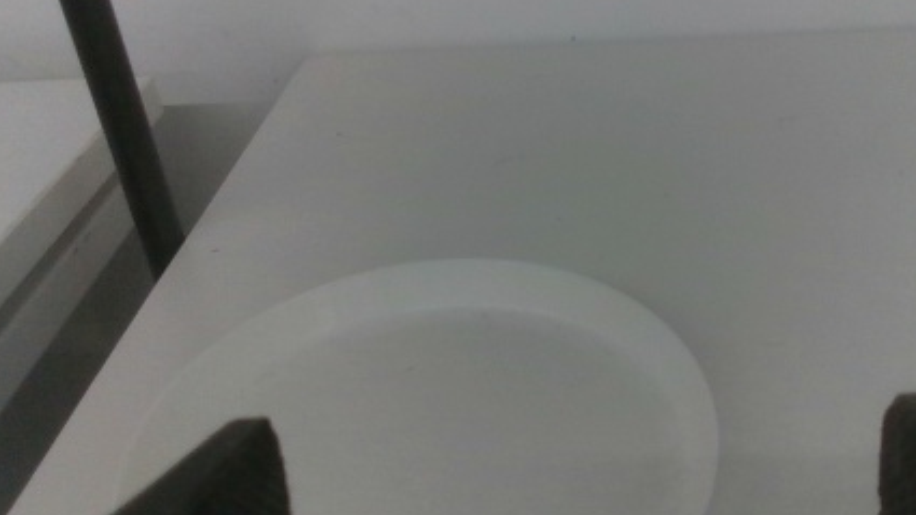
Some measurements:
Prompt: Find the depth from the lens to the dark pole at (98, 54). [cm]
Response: 40.4 centimetres

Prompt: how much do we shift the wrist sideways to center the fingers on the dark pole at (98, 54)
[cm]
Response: left by 19.3 centimetres

